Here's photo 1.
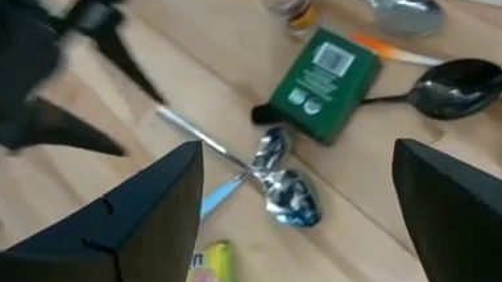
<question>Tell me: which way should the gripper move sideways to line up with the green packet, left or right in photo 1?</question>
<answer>Right</answer>
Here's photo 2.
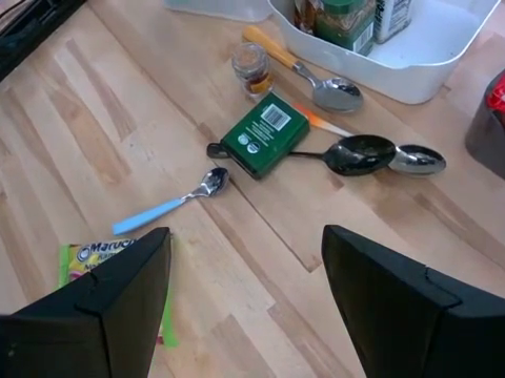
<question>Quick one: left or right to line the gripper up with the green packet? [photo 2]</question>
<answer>Left</answer>
